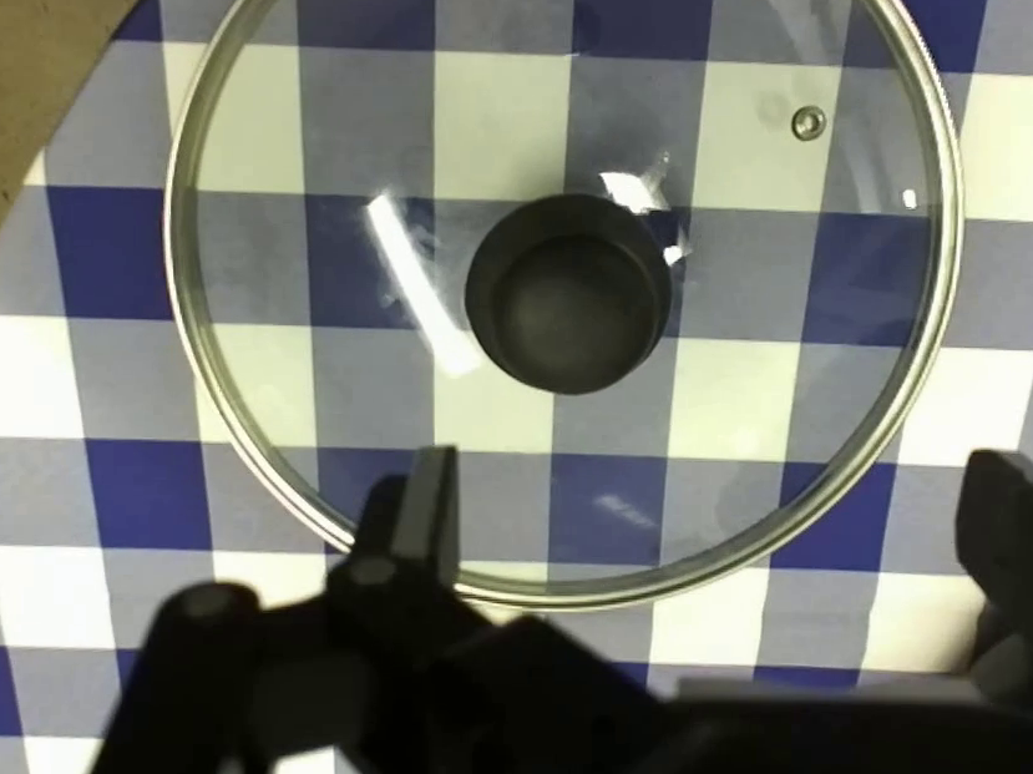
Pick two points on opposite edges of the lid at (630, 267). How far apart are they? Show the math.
Physical size ≈ 24.7 cm
Edges: (170, 267), (955, 267)
Size in the image = 955 − 170 = 785 px
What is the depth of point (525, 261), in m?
0.233
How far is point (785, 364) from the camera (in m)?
0.304
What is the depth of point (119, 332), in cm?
30.3
